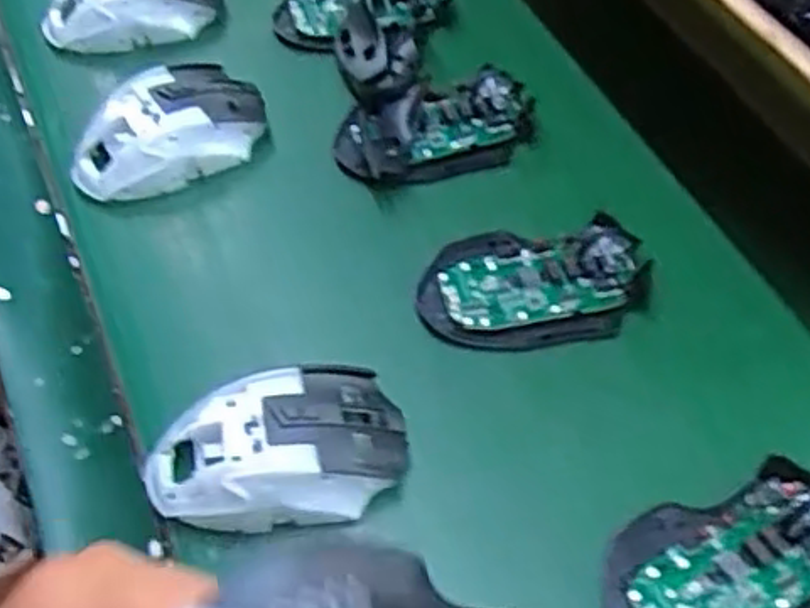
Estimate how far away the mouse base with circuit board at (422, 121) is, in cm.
56.1
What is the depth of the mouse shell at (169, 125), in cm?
55.8
